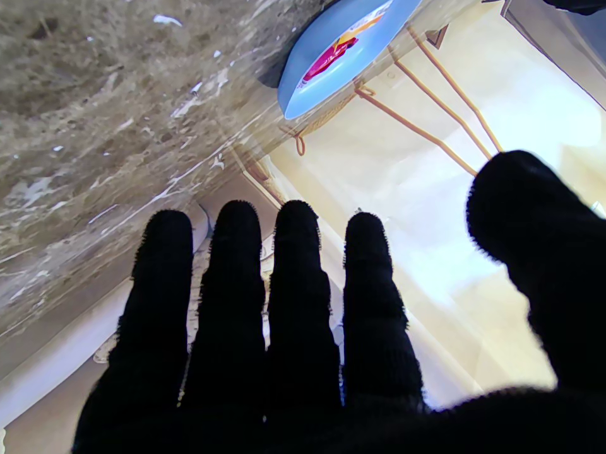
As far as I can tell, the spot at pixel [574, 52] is 0.71 metres from the camera.
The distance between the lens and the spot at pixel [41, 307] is 0.38 metres.
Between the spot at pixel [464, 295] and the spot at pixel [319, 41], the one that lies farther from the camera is the spot at pixel [464, 295].
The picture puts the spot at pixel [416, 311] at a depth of 0.54 metres.
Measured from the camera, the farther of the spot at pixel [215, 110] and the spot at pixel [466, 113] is the spot at pixel [466, 113].
